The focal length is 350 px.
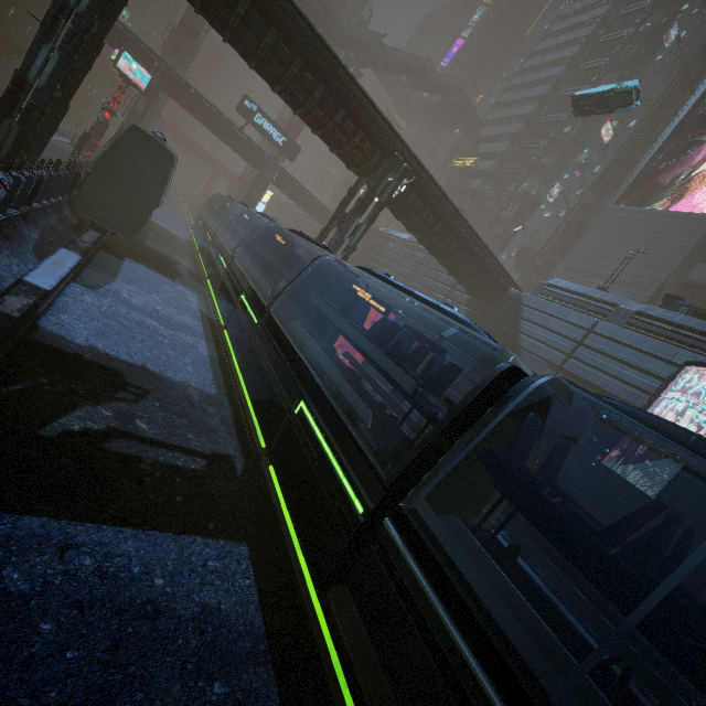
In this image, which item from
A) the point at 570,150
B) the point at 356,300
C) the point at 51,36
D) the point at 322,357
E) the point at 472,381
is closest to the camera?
the point at 322,357

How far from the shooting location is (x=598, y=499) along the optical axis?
17.6 m

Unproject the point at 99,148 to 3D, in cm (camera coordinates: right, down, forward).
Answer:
(-3066, -2478, 4275)

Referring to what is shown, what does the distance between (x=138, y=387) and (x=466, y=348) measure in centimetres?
2332

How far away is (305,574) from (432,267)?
1228 inches

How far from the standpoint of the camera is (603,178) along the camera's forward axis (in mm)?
41219

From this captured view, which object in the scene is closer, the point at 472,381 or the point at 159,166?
the point at 159,166

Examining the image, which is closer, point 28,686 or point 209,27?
point 28,686

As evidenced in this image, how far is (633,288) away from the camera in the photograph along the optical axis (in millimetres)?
31172

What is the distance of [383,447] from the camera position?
6.52m

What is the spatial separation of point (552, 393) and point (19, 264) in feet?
82.9

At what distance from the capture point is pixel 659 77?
4028 cm

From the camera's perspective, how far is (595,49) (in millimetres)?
47406

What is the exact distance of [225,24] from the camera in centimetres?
1480

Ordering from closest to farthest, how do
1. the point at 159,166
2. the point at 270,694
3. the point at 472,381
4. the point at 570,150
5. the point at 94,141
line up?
the point at 270,694
the point at 159,166
the point at 472,381
the point at 94,141
the point at 570,150

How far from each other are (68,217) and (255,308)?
11.6 m

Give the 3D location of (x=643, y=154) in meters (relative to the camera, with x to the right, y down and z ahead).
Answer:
(32.27, -21.98, 39.19)

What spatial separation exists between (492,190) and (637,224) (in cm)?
2288

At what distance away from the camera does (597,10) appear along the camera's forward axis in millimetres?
48125

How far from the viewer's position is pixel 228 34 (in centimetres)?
1500

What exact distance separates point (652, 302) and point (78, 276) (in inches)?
1585

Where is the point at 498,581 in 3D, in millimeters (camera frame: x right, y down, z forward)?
(1652, 2606, 4020)

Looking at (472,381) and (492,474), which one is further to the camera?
(472,381)
